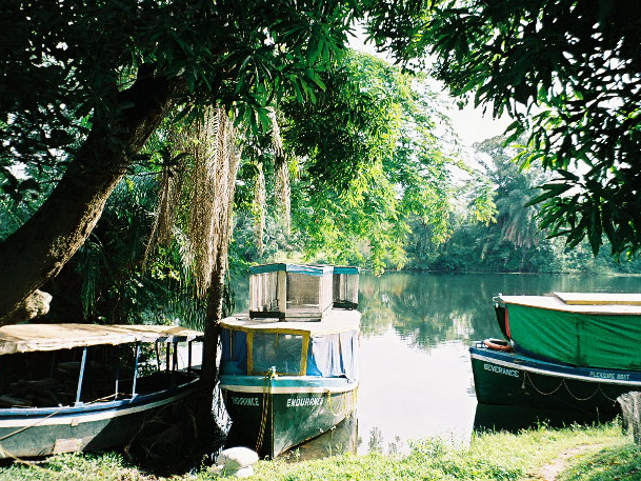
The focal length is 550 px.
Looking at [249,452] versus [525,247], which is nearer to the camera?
[249,452]

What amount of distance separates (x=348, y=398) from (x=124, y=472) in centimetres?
538

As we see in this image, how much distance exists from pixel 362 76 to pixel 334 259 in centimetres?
674

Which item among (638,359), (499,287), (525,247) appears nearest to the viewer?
(638,359)

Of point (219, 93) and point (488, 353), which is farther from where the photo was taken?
point (488, 353)

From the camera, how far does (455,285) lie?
49553mm

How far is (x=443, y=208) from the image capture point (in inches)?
867

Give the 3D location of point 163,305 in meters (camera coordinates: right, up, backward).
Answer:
(-4.06, -1.69, -14.26)

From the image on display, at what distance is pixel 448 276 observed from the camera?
61429 mm

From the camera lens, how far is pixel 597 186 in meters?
3.76

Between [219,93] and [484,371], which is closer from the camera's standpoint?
[219,93]

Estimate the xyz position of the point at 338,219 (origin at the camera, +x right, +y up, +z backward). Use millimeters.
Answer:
(606, 715, -18776)

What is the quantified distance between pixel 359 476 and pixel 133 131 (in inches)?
221

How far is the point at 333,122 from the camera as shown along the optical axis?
860cm

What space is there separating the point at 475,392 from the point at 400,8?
467 inches

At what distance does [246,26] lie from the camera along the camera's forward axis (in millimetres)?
4402

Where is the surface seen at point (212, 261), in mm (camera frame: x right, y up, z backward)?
(-1904, -369, -9677)

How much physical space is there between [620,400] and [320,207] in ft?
33.5

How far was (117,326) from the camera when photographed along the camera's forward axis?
1115 cm

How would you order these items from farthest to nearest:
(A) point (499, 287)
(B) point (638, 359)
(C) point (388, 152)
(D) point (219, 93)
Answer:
(A) point (499, 287) → (C) point (388, 152) → (B) point (638, 359) → (D) point (219, 93)

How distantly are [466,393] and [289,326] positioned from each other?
25.0 ft

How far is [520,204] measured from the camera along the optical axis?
191 ft

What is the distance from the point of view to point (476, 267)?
64.2 m
